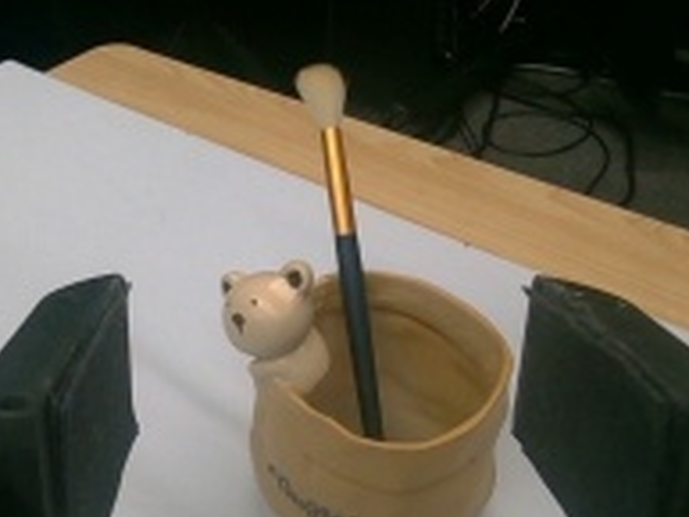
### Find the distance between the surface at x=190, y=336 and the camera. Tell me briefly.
Estimated at 350 millimetres.

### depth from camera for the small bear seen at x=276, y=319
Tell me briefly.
Approximately 218 millimetres.

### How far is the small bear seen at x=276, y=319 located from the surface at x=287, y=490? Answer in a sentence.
I'd say 65 millimetres.

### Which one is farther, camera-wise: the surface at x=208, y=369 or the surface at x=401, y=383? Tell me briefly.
the surface at x=208, y=369

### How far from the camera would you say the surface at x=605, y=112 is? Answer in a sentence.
That's 1841 millimetres.

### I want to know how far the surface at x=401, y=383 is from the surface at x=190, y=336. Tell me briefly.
About 111 millimetres.

